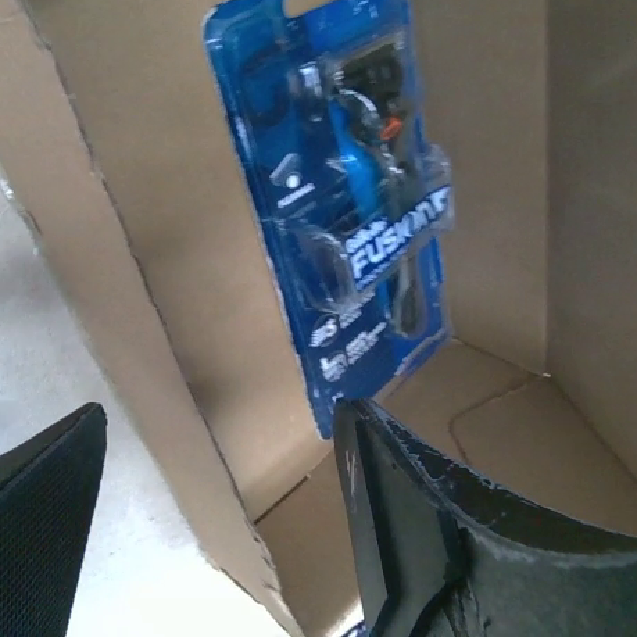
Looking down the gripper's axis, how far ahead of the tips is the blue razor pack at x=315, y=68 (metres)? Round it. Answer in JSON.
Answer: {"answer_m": 0.14}
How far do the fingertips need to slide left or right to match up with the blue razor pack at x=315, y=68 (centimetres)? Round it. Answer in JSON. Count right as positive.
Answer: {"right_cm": 3}
